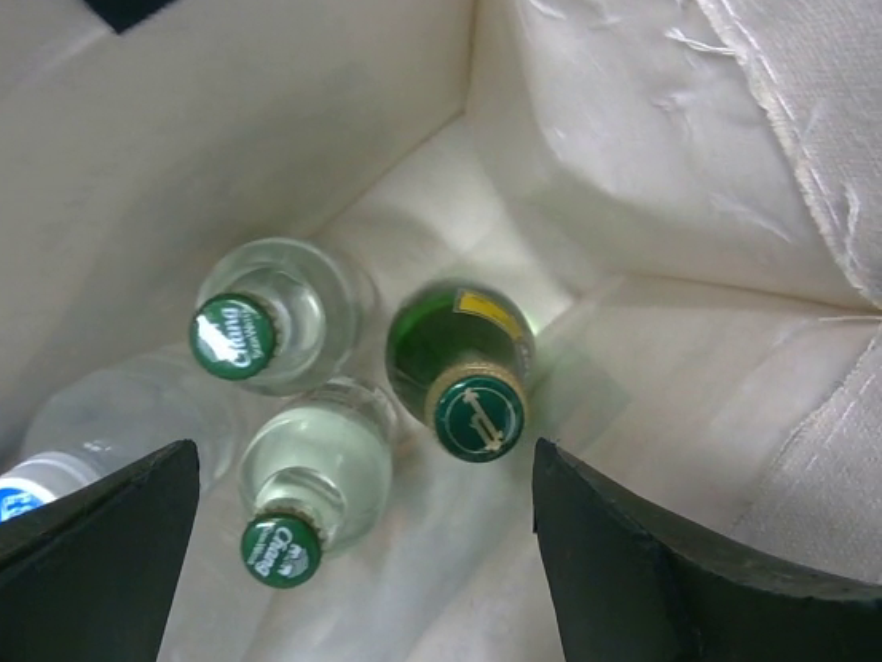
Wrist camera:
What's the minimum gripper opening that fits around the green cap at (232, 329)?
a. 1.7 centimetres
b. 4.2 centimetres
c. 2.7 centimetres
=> c.
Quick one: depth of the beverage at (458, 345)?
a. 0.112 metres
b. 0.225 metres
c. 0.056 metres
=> b.
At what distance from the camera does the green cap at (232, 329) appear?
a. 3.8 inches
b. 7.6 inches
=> b.
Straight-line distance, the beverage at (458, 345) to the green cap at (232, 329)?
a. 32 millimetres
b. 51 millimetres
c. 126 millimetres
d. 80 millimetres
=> d.
